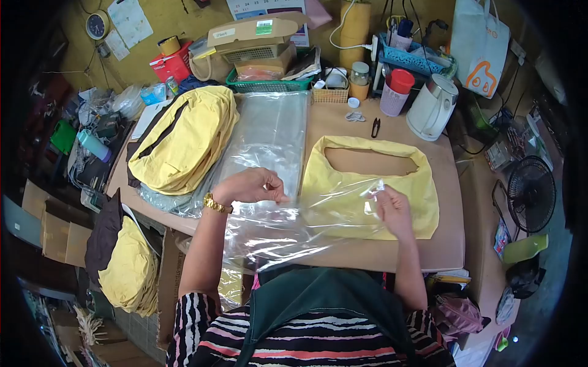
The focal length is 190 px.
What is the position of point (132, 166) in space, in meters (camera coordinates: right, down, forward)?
(-0.507, -0.063, 0.440)

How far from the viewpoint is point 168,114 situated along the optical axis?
0.54 meters

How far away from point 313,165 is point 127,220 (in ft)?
2.53

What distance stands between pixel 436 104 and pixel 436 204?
0.30 meters

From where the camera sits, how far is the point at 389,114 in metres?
0.57

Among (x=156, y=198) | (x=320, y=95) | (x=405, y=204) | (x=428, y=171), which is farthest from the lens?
(x=320, y=95)

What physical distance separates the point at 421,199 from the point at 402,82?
13.81 inches

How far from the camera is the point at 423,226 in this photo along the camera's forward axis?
15.19 inches

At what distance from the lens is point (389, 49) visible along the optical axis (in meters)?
0.42

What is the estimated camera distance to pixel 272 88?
634 millimetres

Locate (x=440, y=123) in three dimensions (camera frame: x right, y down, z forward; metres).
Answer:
(0.424, -0.179, 0.388)

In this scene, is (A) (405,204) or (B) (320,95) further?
(B) (320,95)

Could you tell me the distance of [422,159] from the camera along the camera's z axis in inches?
17.49

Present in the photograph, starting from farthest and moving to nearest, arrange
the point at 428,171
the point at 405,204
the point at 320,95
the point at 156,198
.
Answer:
the point at 320,95 > the point at 156,198 > the point at 428,171 > the point at 405,204

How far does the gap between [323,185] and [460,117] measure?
777 mm

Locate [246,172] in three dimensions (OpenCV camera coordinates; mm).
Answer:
(-77, -23, 316)

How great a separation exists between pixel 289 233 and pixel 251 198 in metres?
0.13

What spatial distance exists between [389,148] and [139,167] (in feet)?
2.46

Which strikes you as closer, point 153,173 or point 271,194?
point 271,194

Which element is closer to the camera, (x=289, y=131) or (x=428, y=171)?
(x=428, y=171)

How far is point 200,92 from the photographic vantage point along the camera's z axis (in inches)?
21.54

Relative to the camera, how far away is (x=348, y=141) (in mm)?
489

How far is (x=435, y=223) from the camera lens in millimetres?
385
